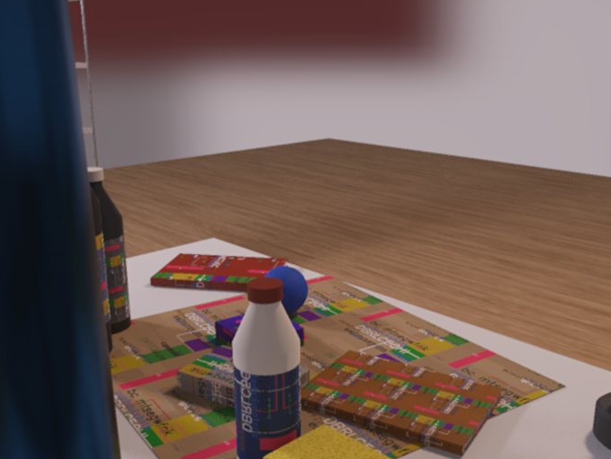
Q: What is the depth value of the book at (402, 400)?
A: 71.3 cm.
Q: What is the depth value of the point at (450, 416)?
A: 68.2 cm.
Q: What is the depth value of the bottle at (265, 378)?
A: 56.9 cm.
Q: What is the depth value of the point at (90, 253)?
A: 21.7 cm.
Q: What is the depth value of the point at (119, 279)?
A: 89.6 cm.
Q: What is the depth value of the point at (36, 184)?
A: 19.5 cm.
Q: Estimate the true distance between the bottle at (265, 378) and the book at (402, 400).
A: 20.4 cm.
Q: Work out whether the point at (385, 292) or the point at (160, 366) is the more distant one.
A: The point at (385, 292).
